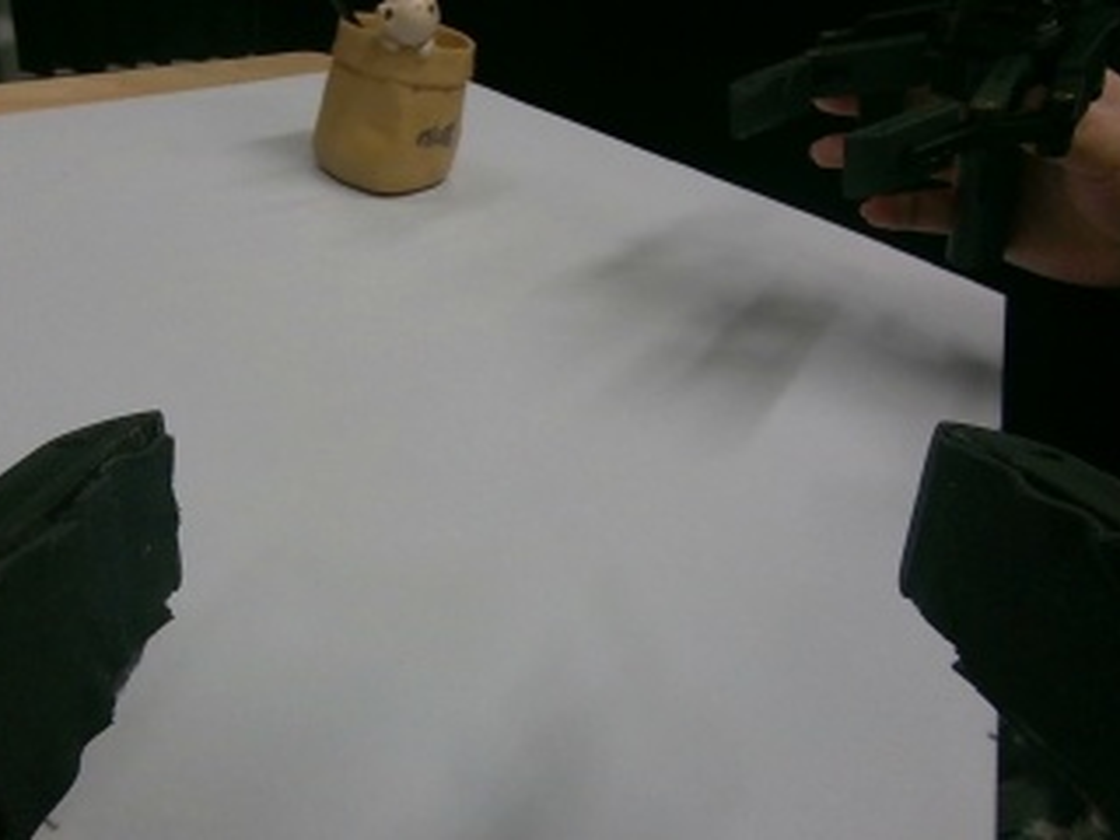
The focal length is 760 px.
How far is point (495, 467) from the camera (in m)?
0.258
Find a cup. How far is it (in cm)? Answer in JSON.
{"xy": [397, 110], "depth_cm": 39.4}
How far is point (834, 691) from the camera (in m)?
0.214
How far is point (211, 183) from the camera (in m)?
0.386
